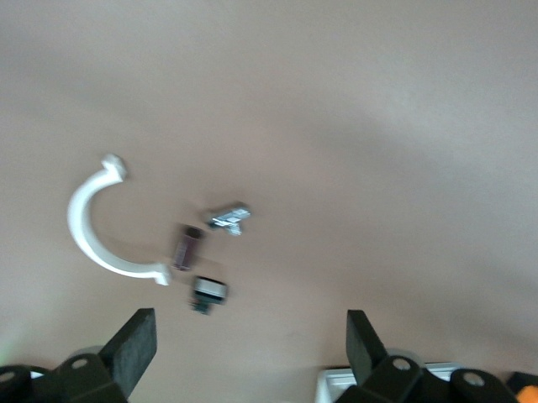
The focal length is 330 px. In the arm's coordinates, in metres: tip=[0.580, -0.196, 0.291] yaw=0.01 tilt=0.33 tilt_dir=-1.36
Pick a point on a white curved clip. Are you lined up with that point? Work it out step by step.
White curved clip: at (79, 220)
Where the gripper would land: (247, 162)
Offset right in the picture ~ -0.232 m
Offset up in the picture ~ -0.067 m
Picture right, in the arm's axes = (cos(yaw), sin(yaw)) = (cos(0.01), sin(0.01)) = (1.000, 0.010)
Picture up, in the arm's axes = (-sin(yaw), cos(yaw)) = (-0.010, 1.000)
Move = offset right * picture right + offset up * picture up = -0.232 * (1.000, 0.010) + (-0.067) * (-0.010, 1.000) = (-0.231, -0.069) m
New position = tip + move = (0.580, -0.196) + (-0.231, -0.069) = (0.349, -0.265) m
Distance to move = sqrt((-0.231)**2 + (-0.069)**2) = 0.241 m
Lined up (within 0.02 m)? 0.241 >= 0.02, so no
